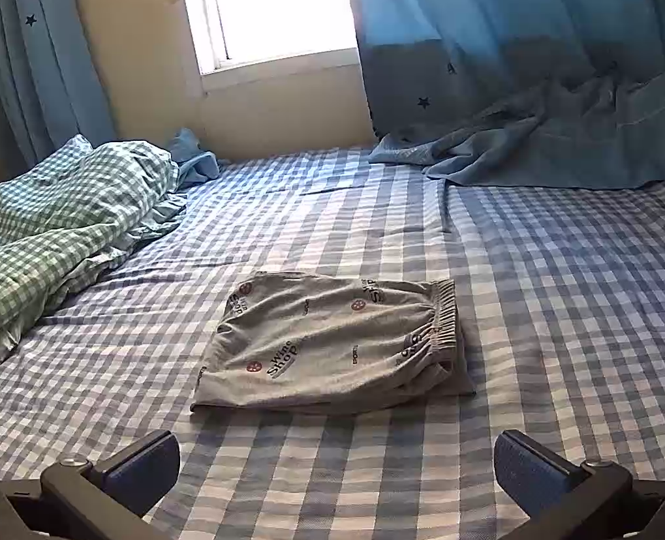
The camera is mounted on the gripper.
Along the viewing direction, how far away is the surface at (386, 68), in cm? 123.0 centimetres.
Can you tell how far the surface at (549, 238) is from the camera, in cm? 69.8 centimetres.
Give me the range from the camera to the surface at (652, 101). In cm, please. 92.2 centimetres.
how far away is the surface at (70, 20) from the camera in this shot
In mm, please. 1212 millimetres.
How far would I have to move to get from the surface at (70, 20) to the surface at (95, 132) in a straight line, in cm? 38.7 centimetres.
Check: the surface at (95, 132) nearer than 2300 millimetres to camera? Yes.
